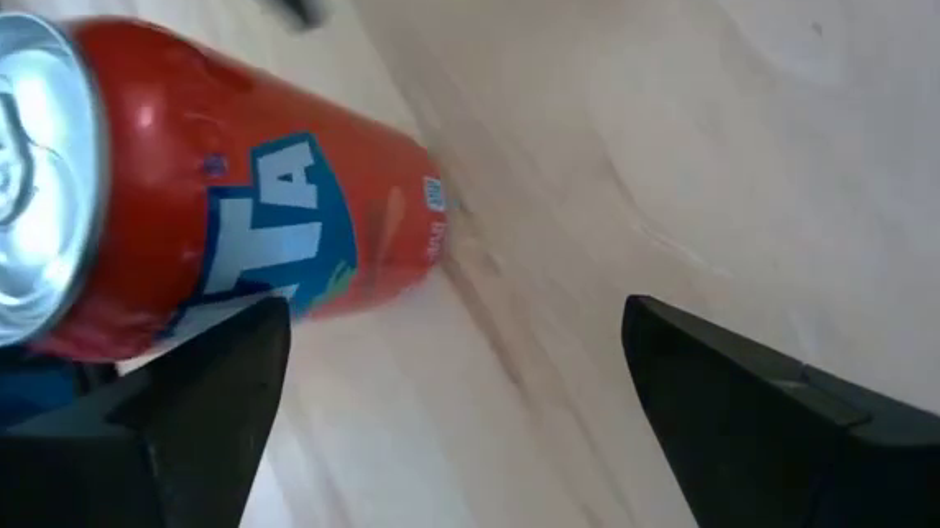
Would the gripper have to move left or right to meet the red-orange can @ 201,217?

Left

